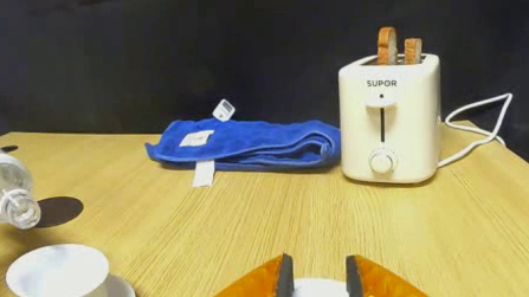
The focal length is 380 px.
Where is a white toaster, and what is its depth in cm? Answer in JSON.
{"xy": [387, 91], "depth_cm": 43.4}
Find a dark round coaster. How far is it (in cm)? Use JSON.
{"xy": [60, 206], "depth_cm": 41.1}
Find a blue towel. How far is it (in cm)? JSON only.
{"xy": [240, 144], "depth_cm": 58.5}
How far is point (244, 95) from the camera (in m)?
0.713
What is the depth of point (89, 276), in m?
0.203
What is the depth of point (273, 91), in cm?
70.2
